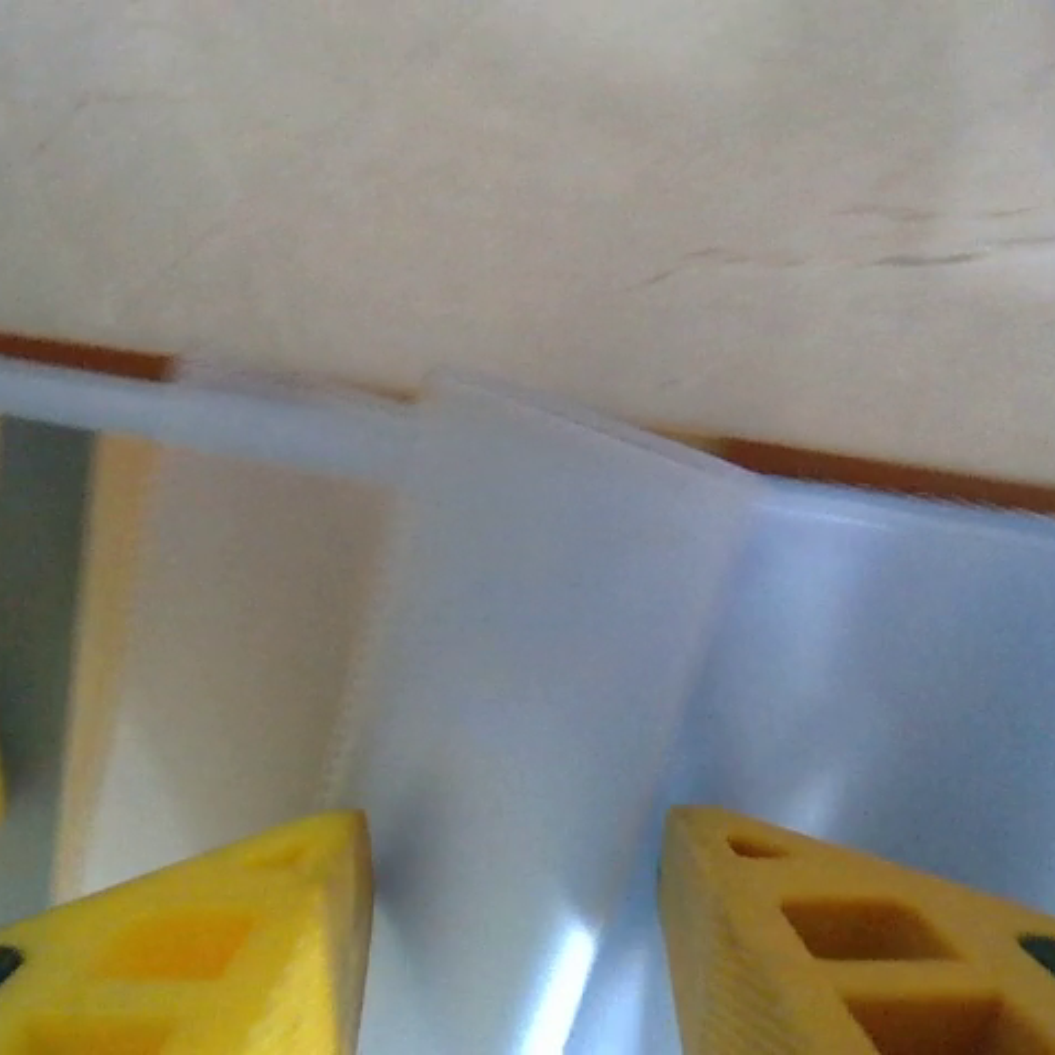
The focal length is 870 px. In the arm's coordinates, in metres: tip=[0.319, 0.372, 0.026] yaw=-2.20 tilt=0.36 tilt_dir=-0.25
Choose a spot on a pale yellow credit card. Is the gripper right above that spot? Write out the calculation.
Pale yellow credit card: at (183, 618)
Spot straight below the gripper: (515, 856)
Gap right in the picture ≈ -0.041 m
Gap up in the picture ≈ 0.023 m
Picture right, in the arm's axes = (cos(yaw), sin(yaw)) = (cos(-2.20), sin(-2.20)) = (-0.589, -0.808)
Picture up, in the arm's axes = (-sin(yaw), cos(yaw)) = (0.808, -0.589)
Move = gap right * picture right + gap up * picture up = -0.041 * (-0.589, -0.808) + 0.023 * (0.808, -0.589) = (0.043, 0.020) m
Target = tip + move = (0.319, 0.372) + (0.043, 0.020) = (0.362, 0.392) m
Length of the move = sqrt(0.043^2 + 0.020^2) = 0.047 m
Lined up (within 0.02 m)? 0.047 >= 0.02, so no
